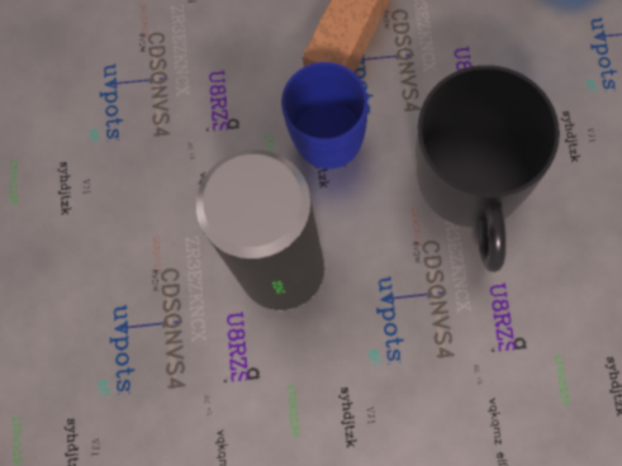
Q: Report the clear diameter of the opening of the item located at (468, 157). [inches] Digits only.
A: 3.0
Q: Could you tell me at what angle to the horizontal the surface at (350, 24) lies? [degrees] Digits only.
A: 0
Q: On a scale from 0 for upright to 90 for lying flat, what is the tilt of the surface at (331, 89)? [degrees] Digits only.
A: 4
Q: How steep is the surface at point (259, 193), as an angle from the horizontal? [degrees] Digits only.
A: 0
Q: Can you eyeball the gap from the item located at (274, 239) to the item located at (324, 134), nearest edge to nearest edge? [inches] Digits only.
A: 1.6
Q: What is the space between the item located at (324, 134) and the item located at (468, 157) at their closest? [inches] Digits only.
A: 1.2
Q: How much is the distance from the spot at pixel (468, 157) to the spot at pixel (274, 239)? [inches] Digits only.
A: 7.4
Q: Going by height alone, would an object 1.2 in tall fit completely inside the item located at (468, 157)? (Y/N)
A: Y.
